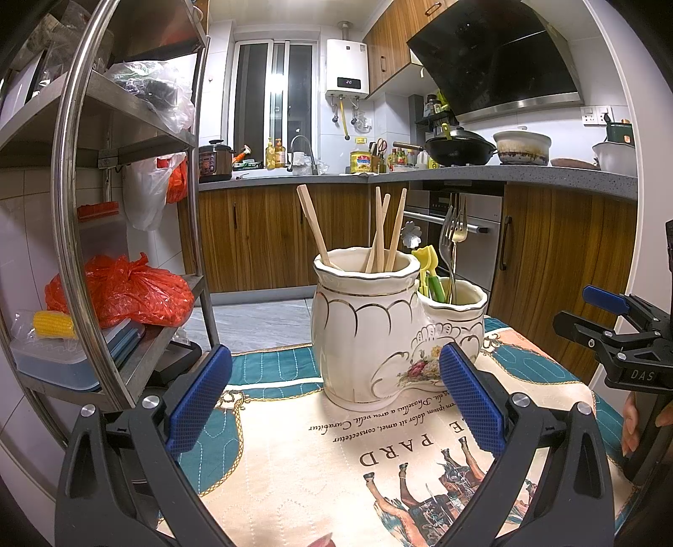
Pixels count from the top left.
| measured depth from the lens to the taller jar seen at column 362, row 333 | 0.18 m. |
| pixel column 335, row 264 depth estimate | 0.23 m. |
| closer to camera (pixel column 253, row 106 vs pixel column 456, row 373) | Pixel column 456, row 373. |
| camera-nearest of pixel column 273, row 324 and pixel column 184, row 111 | Pixel column 184, row 111. |
